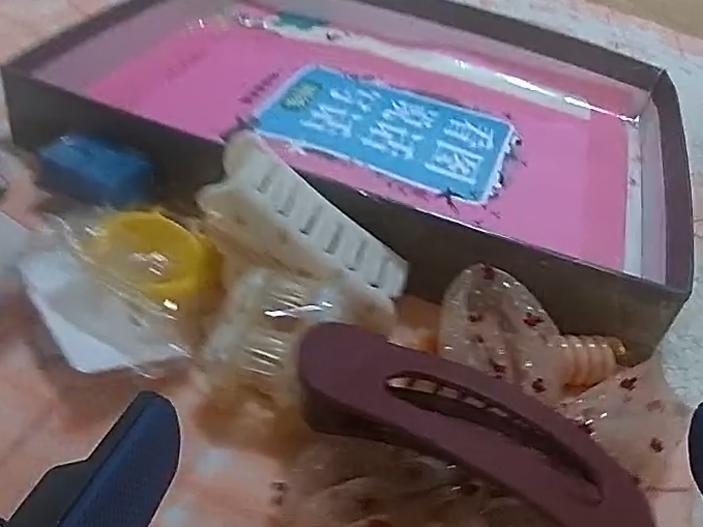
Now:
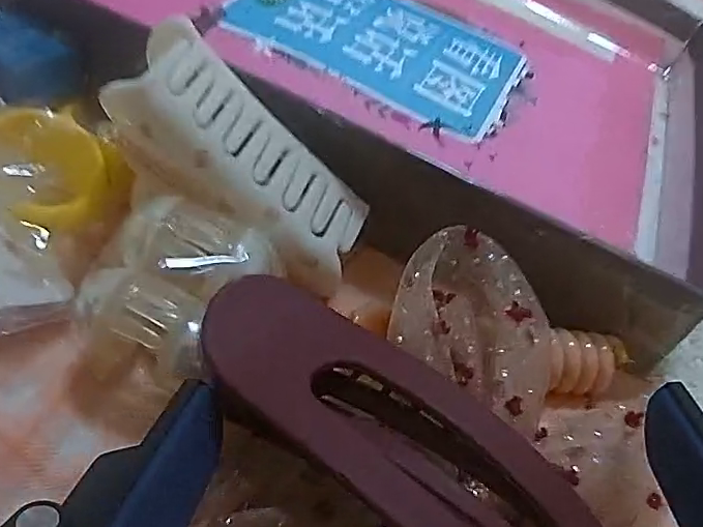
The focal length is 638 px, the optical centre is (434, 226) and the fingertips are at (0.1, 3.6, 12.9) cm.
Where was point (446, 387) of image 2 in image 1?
[486, 379]
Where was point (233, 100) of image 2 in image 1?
[298, 192]
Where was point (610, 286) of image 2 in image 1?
[603, 295]
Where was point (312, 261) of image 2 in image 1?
[372, 306]
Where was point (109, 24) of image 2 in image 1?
[174, 139]
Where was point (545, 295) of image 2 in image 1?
[551, 309]
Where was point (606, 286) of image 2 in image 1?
[600, 296]
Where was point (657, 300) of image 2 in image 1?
[641, 301]
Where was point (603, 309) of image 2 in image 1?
[600, 315]
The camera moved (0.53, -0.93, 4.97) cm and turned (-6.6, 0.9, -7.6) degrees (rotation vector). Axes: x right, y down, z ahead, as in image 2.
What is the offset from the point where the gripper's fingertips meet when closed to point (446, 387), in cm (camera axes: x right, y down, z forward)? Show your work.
Same point in image 1: (486, 379)
Lens distortion: small
Without the rotation = (486, 379) rotated by (6.6, -0.9, 7.6) degrees = (460, 308)
Disparity in y = 308 - 387 = -79 px
Pixels from centre = 308 - 226 = 82 px
Depth = (focal length · move down - pixels from centre · move ahead) / disparity = (638 · (-0.93) - 82 · 4.97) / (-79) = (-593.34 - 407.54) / (-79) = -1000.88 / (-79) = 12.7 cm
Right of the camera = (x - centre x) · depth / focal length = (446 - 434) · 12.7 / 638 = 0.2 cm
Down from the camera = (y - centre y) · depth / focal length = (387 - 226) · 12.7 / 638 = 3.2 cm
From the fingertips = (right, down, depth) - fingertips = (0.2, 3.2, 12.7) - (0.1, 3.6, 12.9) = (0.1, -0.4, -0.2) cm
Between the fingers? yes
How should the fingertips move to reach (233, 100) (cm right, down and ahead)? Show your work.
Same point in image 1: (298, 192)
Lens distortion: too large to triangulate
Depth by eye ≈ 14.3 cm
Right of the camera ≈ -4.7 cm
Down from the camera ≈ -3.0 cm
From the fingertips = (right, down, depth) - fingertips = (-4.7, -3.0, 14.3) - (0.1, 3.6, 12.9) = (-4.8, -6.6, 1.4) cm
Between the fingers? no
